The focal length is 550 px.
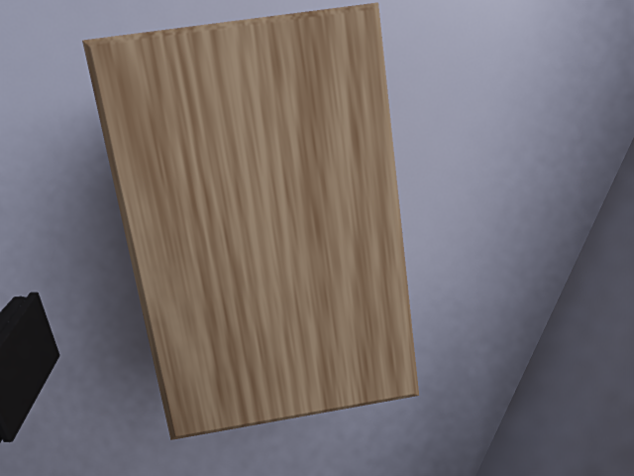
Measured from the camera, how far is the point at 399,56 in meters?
0.146

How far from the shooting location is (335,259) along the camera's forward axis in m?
0.091

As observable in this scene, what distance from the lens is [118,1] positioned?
5.37 inches

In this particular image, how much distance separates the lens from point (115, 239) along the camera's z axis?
149mm

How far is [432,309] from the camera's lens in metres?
0.163

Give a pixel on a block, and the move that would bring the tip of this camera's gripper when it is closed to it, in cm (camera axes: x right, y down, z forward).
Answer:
(261, 213), offset (-1.9, -1.7, -0.4)

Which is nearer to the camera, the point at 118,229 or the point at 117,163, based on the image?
the point at 117,163

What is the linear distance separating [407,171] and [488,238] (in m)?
0.032

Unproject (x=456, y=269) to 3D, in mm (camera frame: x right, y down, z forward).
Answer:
(41, 9, 161)

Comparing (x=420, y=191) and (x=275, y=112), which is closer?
(x=275, y=112)

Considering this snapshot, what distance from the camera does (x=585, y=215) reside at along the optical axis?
161 millimetres

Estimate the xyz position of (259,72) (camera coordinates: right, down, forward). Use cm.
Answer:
(-0.9, -2.5, 8.3)

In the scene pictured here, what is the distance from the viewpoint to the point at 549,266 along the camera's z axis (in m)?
0.164

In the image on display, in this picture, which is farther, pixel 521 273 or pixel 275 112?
pixel 521 273

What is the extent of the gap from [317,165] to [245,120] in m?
0.013

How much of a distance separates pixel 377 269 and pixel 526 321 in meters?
0.094

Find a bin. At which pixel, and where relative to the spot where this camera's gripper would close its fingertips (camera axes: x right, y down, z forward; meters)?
(475,233), offset (0.036, -0.015, 0.067)

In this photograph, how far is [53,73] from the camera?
0.139 meters

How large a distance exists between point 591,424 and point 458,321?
44mm
